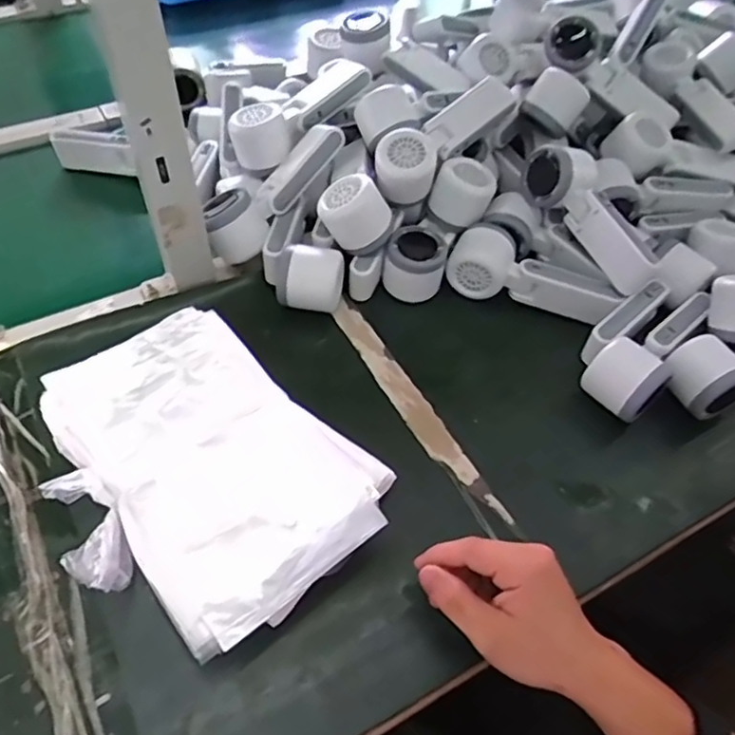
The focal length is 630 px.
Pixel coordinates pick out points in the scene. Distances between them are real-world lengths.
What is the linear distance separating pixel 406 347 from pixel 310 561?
238 millimetres

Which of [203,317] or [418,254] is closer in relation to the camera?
[203,317]

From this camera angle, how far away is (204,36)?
121.1 cm

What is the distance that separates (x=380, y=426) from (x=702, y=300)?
12.48 inches

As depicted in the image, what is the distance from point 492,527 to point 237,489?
0.652 feet

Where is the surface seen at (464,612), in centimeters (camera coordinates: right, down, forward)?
(6.1, 15.5, 39.7)

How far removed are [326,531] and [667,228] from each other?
1.559 feet

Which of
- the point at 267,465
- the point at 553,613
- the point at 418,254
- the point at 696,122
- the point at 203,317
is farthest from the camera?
the point at 696,122

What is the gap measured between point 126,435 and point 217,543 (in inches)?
4.00

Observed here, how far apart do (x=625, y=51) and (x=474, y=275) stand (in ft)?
1.166

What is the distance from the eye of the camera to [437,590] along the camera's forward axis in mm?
407

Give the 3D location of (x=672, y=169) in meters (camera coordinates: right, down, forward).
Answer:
(0.324, -0.210, 0.670)

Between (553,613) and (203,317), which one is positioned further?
(203,317)

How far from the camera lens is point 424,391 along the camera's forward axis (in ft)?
1.833

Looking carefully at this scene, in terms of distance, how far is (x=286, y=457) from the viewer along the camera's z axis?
1.471ft

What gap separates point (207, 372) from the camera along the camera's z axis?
0.491 m

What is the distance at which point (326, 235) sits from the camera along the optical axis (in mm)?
603

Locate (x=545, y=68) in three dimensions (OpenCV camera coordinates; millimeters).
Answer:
(192, -321, 679)

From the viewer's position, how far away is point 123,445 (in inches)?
17.26

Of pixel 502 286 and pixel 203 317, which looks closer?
pixel 203 317

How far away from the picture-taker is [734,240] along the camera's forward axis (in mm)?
631

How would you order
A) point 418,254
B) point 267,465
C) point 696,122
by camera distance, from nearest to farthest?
point 267,465 < point 418,254 < point 696,122

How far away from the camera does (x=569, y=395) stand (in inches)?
21.96
